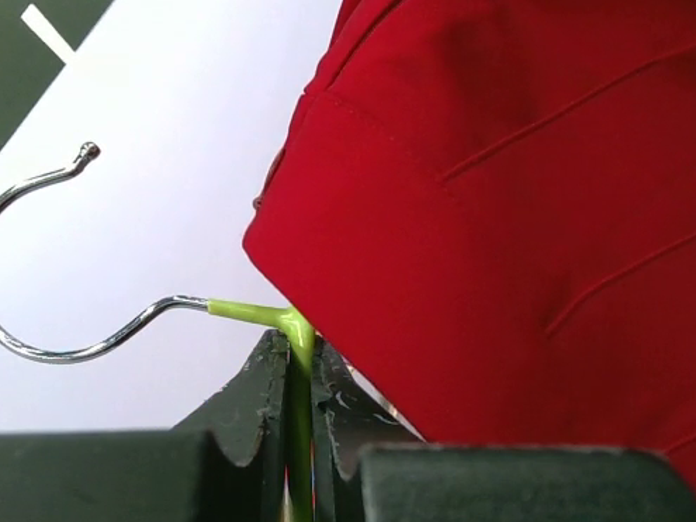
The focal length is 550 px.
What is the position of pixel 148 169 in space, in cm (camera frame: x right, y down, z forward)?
(-24.4, -11.2, 65.6)

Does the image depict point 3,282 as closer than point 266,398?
No

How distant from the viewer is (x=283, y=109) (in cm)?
68.7

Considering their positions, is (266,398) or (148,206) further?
(148,206)

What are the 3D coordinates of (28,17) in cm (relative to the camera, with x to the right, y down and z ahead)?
(-132.8, -101.4, 219.8)

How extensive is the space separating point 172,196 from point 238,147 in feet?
0.335

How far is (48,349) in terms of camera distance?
0.647 m

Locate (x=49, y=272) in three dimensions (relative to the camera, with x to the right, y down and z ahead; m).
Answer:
(-0.361, 0.014, 0.639)

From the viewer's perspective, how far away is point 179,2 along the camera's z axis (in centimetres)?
64.8

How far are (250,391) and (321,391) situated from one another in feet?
0.041

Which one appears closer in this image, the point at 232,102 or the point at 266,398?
the point at 266,398

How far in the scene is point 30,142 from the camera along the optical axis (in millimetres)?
624

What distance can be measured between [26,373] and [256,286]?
0.304 m

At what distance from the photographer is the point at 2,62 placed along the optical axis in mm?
2299

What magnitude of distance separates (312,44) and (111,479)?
71.5 centimetres

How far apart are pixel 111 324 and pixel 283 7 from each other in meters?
0.446

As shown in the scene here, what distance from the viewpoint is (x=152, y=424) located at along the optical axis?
0.687 metres

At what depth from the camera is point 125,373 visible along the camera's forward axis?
2.206 ft

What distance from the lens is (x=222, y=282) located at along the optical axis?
0.688m

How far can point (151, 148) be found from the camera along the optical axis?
2.149 ft

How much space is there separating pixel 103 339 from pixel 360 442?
0.663 meters
